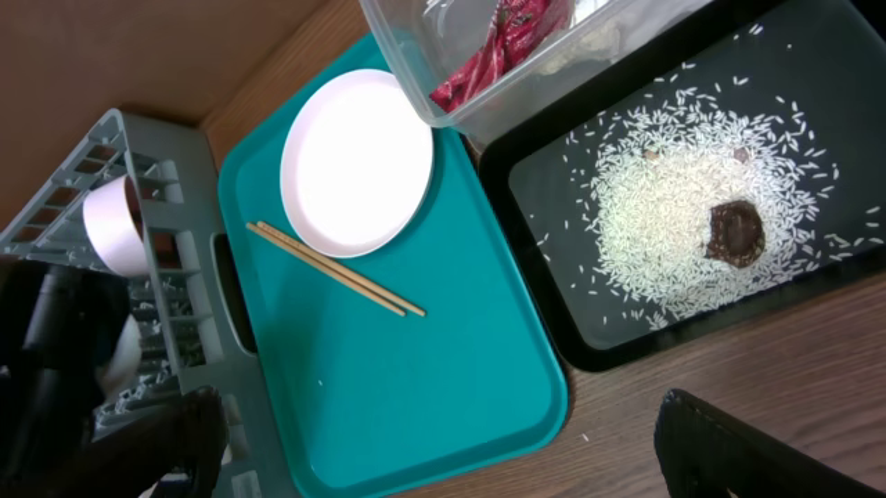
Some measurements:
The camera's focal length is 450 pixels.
<question>Tell me the up/down offset of the black tray at column 832, row 68 relative to the end effector's line of sight in the wrist image. Answer in a sentence.</question>
<answer>Jog 0.057 m up.</answer>
<question>Side offset from my fingertips to the black tray at column 832, row 68? Tell me briefly.</question>
<answer>0.247 m to the right, approximately.</answer>
<question>Please tell me if, in the camera image, the end effector must shift up or down to be aimed at the red wrapper at column 508, row 39. Tell me briefly.</question>
<answer>Up, in the image.</answer>
<question>Under 0.5 m from my fingertips to the teal tray at column 417, row 399? Return a boolean.</question>
<answer>True</answer>
<question>Along the tool's pointing axis, how far past the tip is the black tray at column 832, row 68? Answer in a sentence.</question>
<answer>I'd say 0.233 m.</answer>
<question>How far to the side of the end effector does the red wrapper at column 508, row 39 lie? Reply in plain English.</question>
<answer>0.048 m to the right to line up with the red wrapper at column 508, row 39.</answer>
